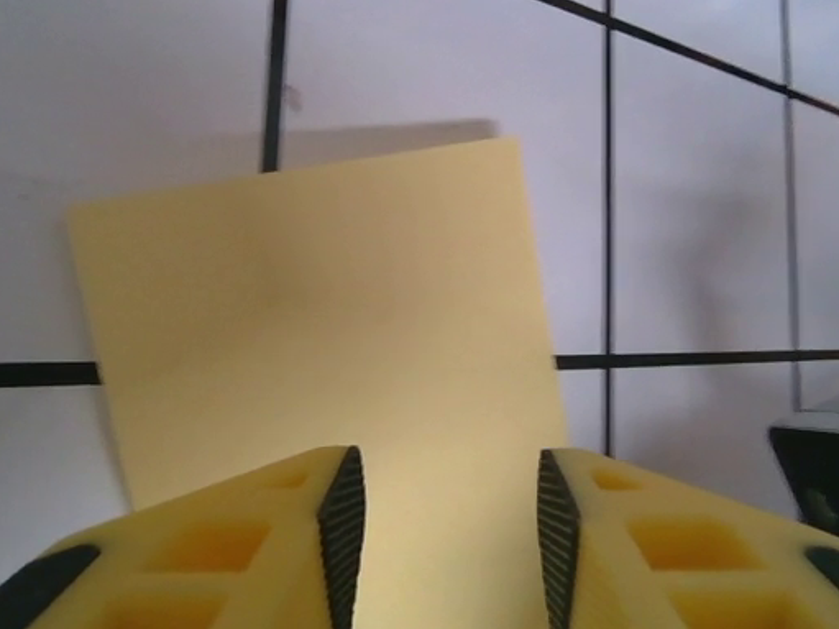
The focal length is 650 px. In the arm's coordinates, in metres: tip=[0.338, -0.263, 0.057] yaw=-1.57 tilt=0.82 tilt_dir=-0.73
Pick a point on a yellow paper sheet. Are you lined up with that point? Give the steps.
Yellow paper sheet: pixel (348, 303)
Where the gripper would land if lowered straight down: (312, 429)
Offset right in the image ≈ 0.008 m
Offset up in the image ≈ 0.026 m
Image right, in the arm's axes = (cos(yaw), sin(yaw)) = (cos(-1.57), sin(-1.57)) = (0.001, -1.000)
Image up, in the arm's axes = (-sin(yaw), cos(yaw)) = (1.000, 0.001)
Move = offset right × image right + offset up × image up = 0.008 × (0.001, -1.000) + 0.026 × (1.000, 0.001) = (0.026, -0.008) m
Target = tip + move = (0.338, -0.263) + (0.026, -0.008) = (0.364, -0.271) m
Distance to move = √(0.026² + (-0.008)²) = 0.027 m
Lined up (within 0.02 m)? 0.027 ≥ 0.02, so no
